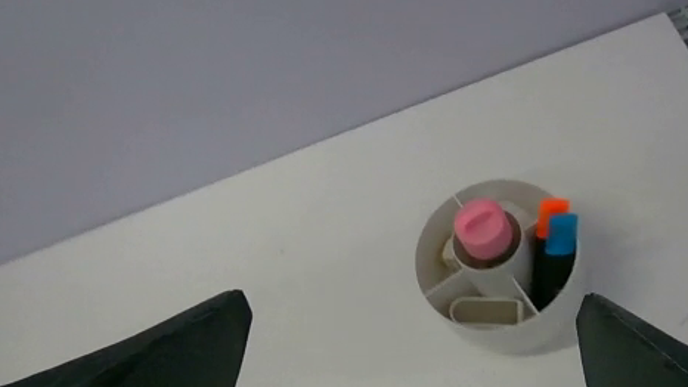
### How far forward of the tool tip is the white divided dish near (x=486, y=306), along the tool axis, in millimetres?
193

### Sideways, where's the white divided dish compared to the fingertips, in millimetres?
51 right

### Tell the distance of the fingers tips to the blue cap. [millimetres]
356

